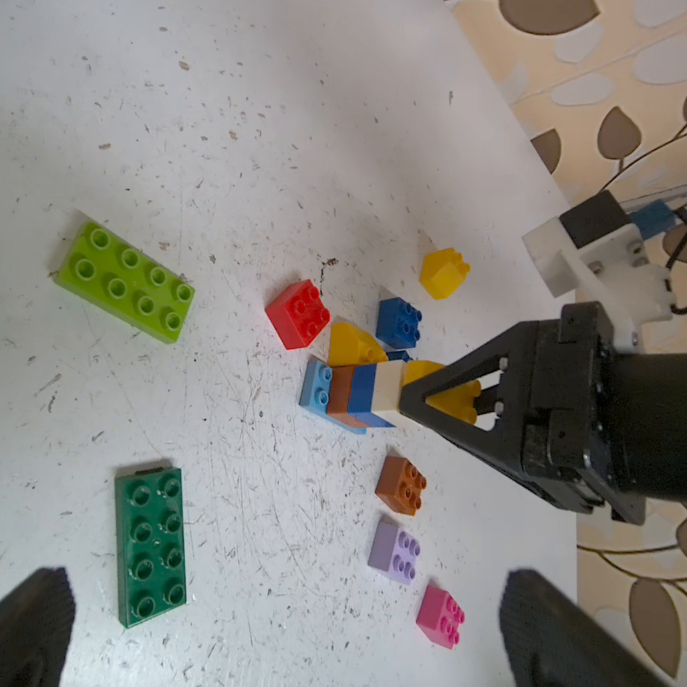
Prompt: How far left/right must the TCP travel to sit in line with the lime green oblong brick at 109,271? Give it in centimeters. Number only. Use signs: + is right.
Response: -8

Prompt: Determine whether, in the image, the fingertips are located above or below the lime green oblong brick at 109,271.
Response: below

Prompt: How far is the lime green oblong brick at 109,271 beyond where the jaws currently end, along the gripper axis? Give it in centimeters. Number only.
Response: 14

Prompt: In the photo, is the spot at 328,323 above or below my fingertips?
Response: above

